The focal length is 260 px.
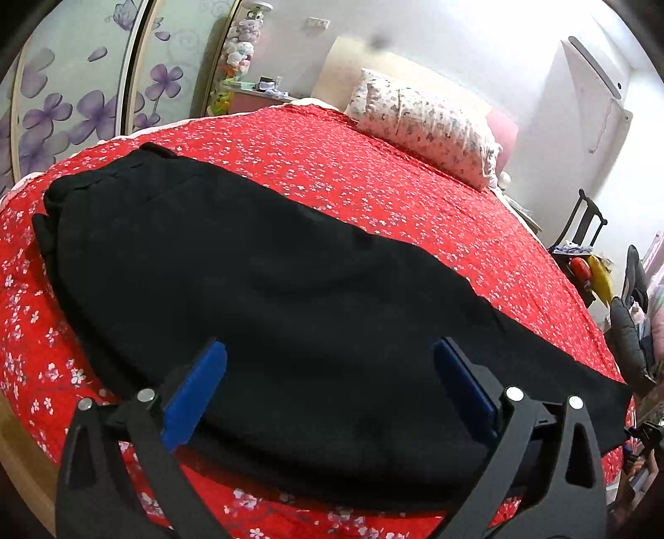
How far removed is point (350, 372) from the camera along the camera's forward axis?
13.7 centimetres

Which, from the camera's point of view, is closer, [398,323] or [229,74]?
[398,323]

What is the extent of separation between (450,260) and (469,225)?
0.278 meters

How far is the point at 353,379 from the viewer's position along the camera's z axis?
0.444ft

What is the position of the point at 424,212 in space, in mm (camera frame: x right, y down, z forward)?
(187, -118, 485)

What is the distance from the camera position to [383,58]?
126.3 cm

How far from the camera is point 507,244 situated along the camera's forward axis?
59.7 cm

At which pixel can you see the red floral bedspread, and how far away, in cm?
(415, 199), 53.7 cm

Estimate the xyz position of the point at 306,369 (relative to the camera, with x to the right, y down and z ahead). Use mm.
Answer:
(-14, 53, 130)

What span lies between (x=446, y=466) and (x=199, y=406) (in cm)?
13.7

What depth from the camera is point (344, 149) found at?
2.182 feet

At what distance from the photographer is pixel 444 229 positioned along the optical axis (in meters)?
0.457

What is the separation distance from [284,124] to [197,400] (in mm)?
787

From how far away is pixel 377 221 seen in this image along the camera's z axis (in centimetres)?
36.8

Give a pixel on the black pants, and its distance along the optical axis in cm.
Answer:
(265, 290), 15.4 cm

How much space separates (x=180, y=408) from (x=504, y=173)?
2233 millimetres

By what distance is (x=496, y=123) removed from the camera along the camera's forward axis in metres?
1.382

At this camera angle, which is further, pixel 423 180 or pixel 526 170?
pixel 526 170

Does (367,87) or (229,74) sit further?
(229,74)
